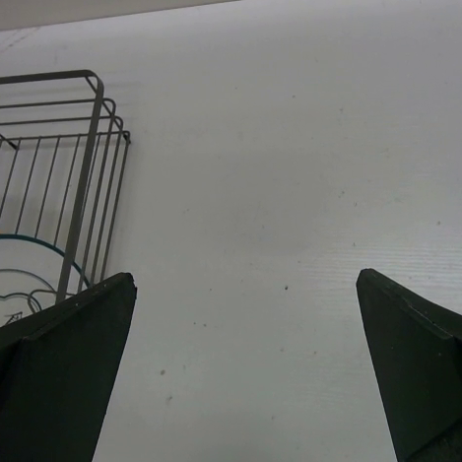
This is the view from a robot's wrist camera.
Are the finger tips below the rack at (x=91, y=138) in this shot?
yes
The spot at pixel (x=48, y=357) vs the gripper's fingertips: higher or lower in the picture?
lower
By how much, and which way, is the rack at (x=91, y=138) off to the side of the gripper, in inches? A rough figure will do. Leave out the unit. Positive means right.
-6
